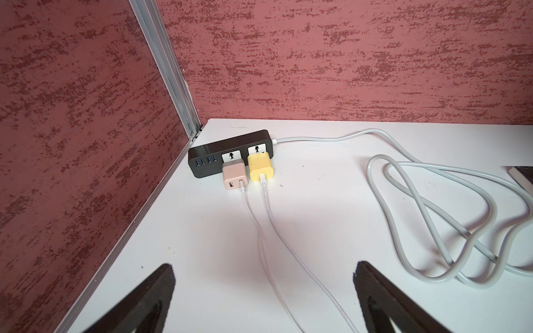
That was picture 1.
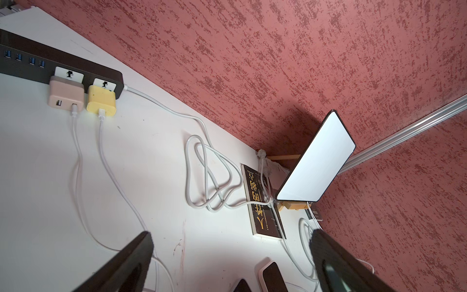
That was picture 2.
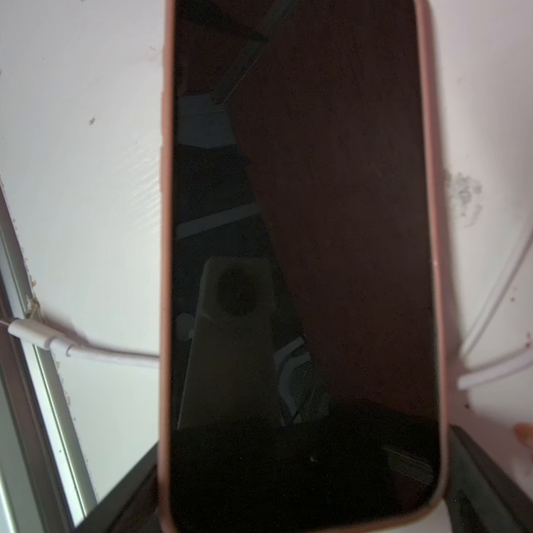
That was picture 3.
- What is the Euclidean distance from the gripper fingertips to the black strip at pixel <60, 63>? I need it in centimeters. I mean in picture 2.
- 36.2cm
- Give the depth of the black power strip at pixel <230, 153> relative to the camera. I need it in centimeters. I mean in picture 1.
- 34.6cm
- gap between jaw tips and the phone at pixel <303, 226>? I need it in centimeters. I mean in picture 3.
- 5.9cm
